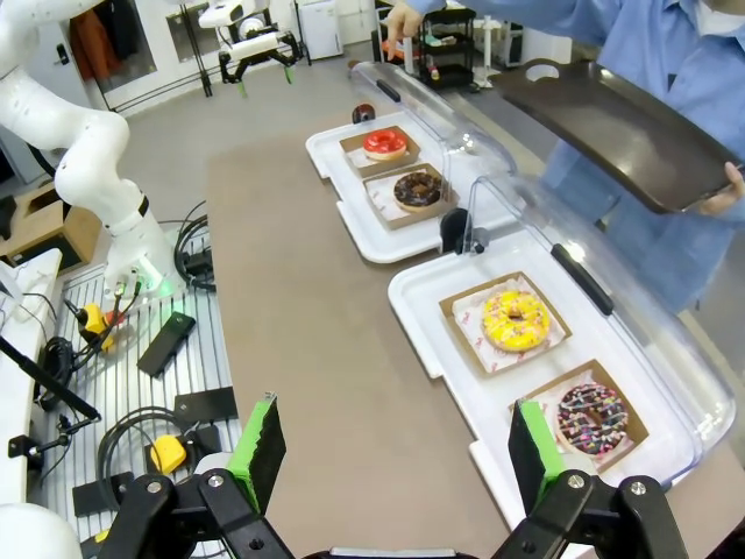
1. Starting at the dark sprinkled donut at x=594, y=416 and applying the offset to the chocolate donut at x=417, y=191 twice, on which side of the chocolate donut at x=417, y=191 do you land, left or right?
left
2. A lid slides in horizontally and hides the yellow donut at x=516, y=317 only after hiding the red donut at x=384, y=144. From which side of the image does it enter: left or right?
left
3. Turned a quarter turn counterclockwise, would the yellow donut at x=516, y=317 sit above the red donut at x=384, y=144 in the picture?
yes
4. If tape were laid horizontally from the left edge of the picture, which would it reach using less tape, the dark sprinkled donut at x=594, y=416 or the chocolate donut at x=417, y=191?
the chocolate donut
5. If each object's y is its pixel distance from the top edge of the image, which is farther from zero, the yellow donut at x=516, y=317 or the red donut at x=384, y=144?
the yellow donut
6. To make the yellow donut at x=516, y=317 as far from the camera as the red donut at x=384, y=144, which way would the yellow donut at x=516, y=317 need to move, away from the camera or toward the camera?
away from the camera
